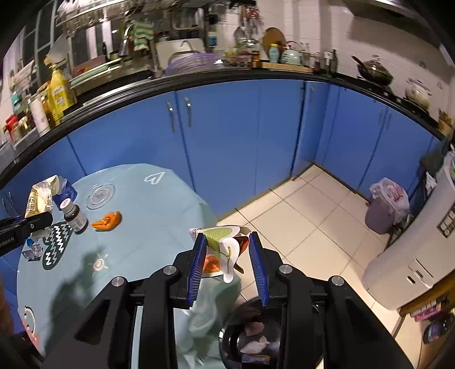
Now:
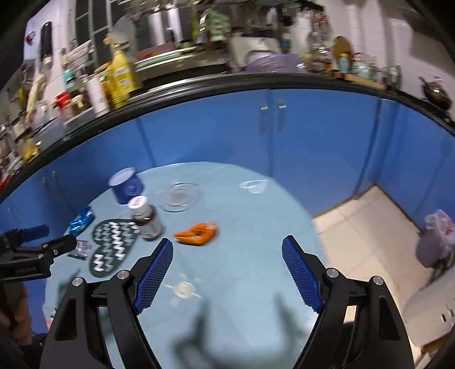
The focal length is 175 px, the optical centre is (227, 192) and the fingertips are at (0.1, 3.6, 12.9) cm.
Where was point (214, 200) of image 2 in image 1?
[123, 194]
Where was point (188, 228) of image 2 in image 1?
[103, 219]
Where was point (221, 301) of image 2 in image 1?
[121, 269]
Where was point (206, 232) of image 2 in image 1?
[112, 219]
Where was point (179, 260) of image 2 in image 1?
[95, 244]
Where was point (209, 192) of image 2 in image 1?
[121, 189]
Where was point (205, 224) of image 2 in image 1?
[112, 213]
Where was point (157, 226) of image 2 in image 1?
[82, 220]
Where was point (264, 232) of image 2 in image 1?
[156, 214]
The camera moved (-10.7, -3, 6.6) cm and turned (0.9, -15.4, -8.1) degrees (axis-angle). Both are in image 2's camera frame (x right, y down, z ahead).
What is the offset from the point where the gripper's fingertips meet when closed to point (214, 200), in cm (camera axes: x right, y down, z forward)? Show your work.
Same point in image 1: (123, 194)
Lens distortion: too large to triangulate
Depth ≈ 32.3 cm
Right of the camera = (x − centre x) × depth ÷ focal length = (214 − 227) × 32.3 ÷ 175 = -2.4 cm
Down from the camera = (y − centre y) × depth ÷ focal length = (200 − 192) × 32.3 ÷ 175 = 1.5 cm
Offset = (right, down, depth) − fingertips = (-2.4, 1.5, 32.3) − (0.1, 3.6, 12.9) = (-2.5, -2.1, 19.4) cm
Between the fingers? no
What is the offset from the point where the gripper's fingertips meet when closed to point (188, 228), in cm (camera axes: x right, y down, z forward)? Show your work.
Same point in image 1: (103, 219)
Lens distortion: too large to triangulate
Depth ≈ 27.7 cm
Right of the camera ≈ -6.3 cm
Down from the camera ≈ 5.9 cm
Offset = (right, down, depth) − fingertips = (-6.3, 5.9, 27.7) − (0.1, 3.6, 12.9) = (-6.4, 2.3, 14.8) cm
Between the fingers? no
